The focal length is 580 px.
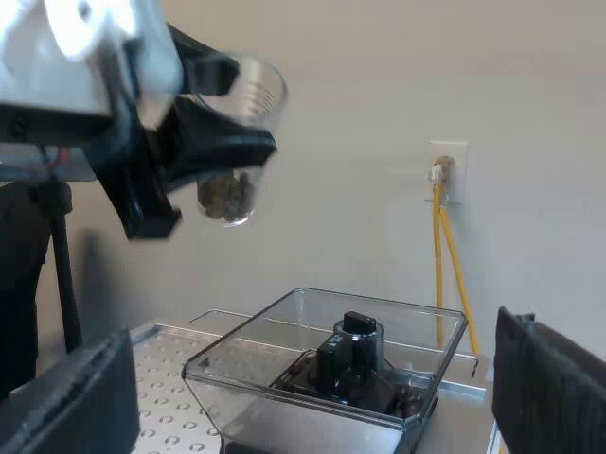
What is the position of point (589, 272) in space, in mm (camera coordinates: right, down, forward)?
(509, 65, 1068)

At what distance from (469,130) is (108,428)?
1065 mm

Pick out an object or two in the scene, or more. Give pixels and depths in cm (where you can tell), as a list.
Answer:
- yellow cable [438,255]
- beans [228,194]: 37.6 cm
- bean hopper [330,365]: 38.8 cm

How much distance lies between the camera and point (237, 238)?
132.7 cm

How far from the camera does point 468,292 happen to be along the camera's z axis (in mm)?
1162

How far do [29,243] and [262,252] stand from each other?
480mm

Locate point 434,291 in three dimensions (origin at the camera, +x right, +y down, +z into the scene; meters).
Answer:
(0.251, 0.112, 1.186)

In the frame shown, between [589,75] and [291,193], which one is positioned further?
[291,193]

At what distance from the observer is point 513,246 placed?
110.6 centimetres

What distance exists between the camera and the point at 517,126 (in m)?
1.047

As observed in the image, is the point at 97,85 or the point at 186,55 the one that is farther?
the point at 186,55

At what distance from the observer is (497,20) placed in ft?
3.313

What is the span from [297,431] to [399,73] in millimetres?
880

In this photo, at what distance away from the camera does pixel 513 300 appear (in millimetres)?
1134

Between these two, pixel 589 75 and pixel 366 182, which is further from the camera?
pixel 366 182

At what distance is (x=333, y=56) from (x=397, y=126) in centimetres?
18.4

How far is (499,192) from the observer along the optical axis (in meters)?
1.088

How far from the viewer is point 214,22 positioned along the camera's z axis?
1.200m
